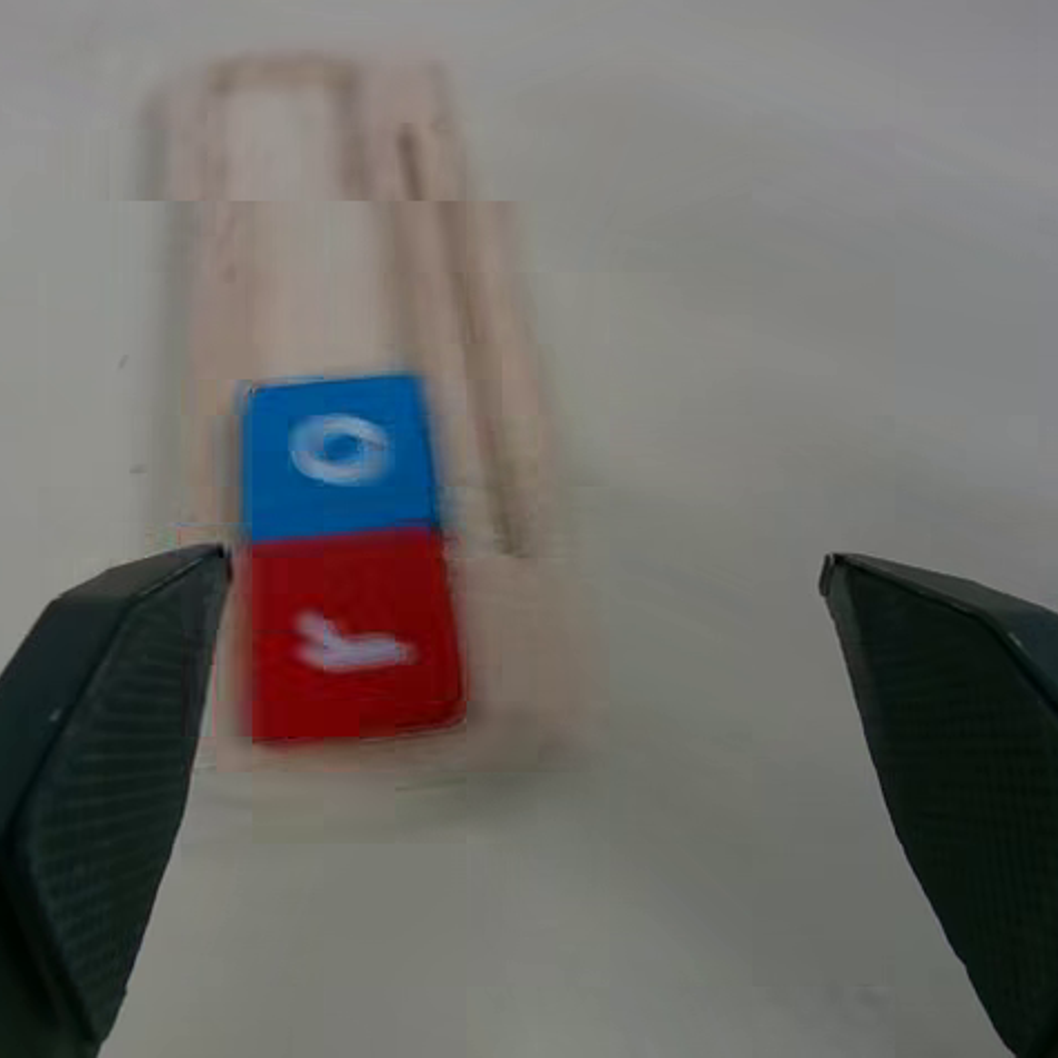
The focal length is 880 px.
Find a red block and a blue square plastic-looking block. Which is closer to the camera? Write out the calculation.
Red block: pixel (356, 657), depth ≈ 13.2 cm
Blue square plastic-looking block: pixel (335, 449), depth ≈ 15.3 cm
Comparison: 13.2 < 15.3
Answer: red block
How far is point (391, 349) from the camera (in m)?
0.187
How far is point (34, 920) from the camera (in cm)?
5.8
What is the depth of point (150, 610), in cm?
7.7
